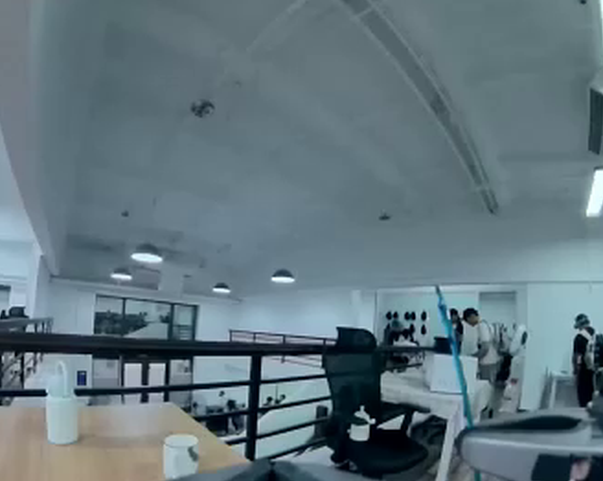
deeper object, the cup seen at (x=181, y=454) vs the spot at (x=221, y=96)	The spot at (x=221, y=96).
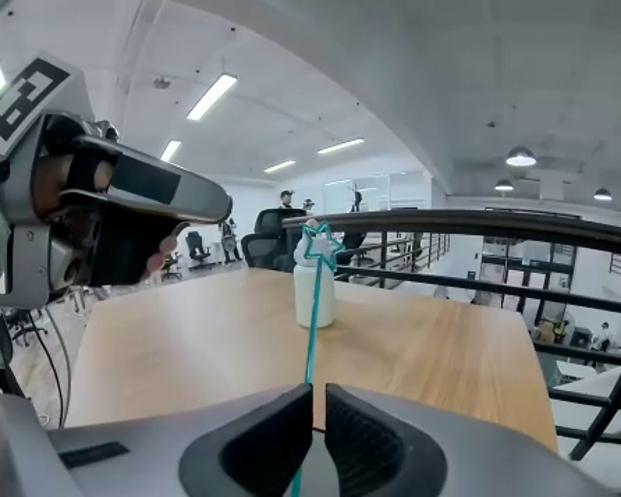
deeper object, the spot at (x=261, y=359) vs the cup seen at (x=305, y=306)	The cup seen at (x=305, y=306).
